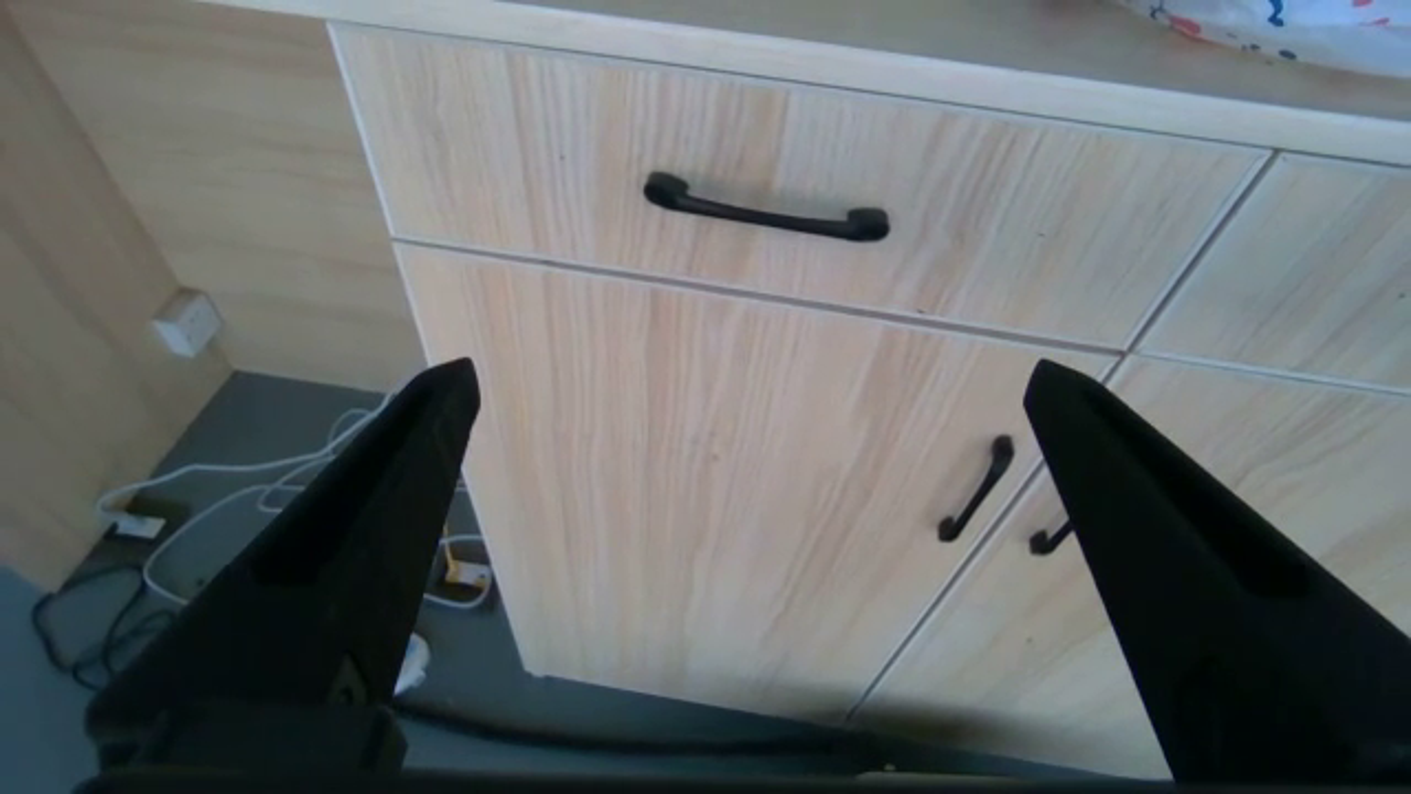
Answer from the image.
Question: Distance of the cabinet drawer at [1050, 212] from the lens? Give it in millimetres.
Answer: Close to 370 millimetres.

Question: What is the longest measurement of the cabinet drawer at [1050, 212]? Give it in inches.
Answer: About 17.4 inches, I think.

